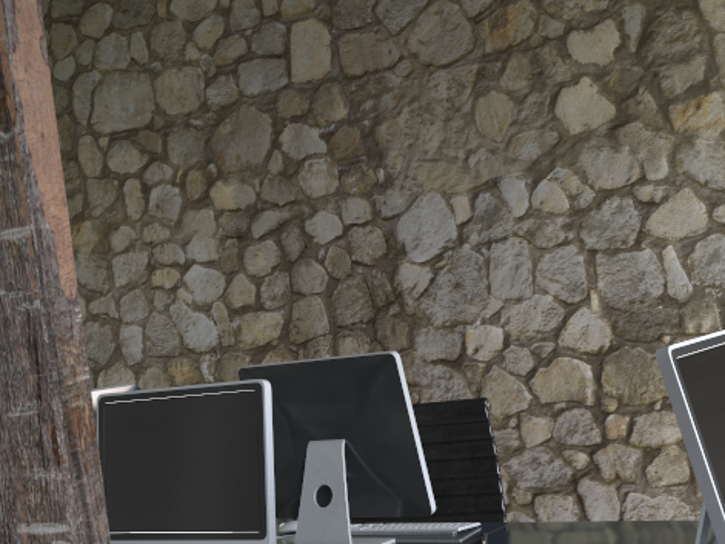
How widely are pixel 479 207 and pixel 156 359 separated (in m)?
1.50

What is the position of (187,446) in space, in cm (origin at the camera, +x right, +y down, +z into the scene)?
(-38, 38, 294)

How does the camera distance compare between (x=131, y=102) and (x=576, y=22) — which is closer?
(x=576, y=22)

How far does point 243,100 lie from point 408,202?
0.78 m

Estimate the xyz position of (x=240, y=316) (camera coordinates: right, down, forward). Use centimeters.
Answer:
(-45, 16, 502)

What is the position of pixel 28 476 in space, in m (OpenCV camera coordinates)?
(-0.40, 0.25, 1.61)

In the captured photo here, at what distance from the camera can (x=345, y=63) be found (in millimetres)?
4726

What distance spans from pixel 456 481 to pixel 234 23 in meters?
1.93

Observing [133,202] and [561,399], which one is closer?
[561,399]

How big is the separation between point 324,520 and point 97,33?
8.64 ft

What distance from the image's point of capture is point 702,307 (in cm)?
413

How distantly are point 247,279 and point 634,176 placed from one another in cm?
149

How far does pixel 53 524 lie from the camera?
159 cm

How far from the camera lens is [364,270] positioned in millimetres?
4738

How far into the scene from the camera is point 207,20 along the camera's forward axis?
5.02m

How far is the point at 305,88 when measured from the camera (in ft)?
15.8

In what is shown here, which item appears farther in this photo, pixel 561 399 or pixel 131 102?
pixel 131 102

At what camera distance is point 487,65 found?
175 inches

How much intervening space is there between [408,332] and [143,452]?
178 centimetres

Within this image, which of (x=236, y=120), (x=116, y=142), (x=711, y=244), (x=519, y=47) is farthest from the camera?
(x=116, y=142)

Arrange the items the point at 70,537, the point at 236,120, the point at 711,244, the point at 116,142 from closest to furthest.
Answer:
the point at 70,537
the point at 711,244
the point at 236,120
the point at 116,142

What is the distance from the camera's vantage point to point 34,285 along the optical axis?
159 cm

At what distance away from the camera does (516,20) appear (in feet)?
14.4
